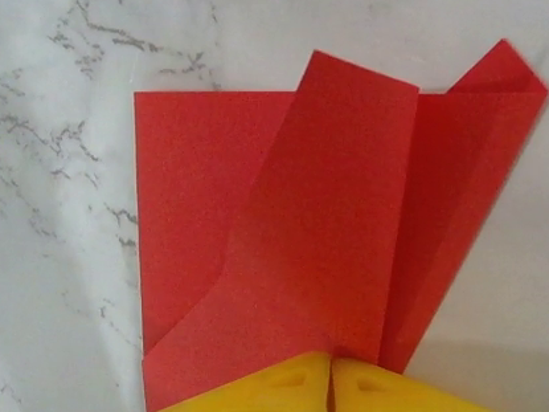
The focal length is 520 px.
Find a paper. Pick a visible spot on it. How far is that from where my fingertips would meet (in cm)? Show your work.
Where the fingertips would meet: pixel (335, 381), depth ≈ 9.3 cm
Paper: pixel (312, 216), depth ≈ 8.8 cm
Forward = object depth - fingertip depth = 8.8 - 9.3 = -0.5 cm
Right of the fingertips ≈ -0.4 cm
Down from the fingertips ≈ -3.0 cm
Distance = √(forward² + right² + down²) = √((-0.5)² + (-0.4)² + (-3.0)²) = 3.1 cm
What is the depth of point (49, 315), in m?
0.16
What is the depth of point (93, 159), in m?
0.13
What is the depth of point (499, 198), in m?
0.07
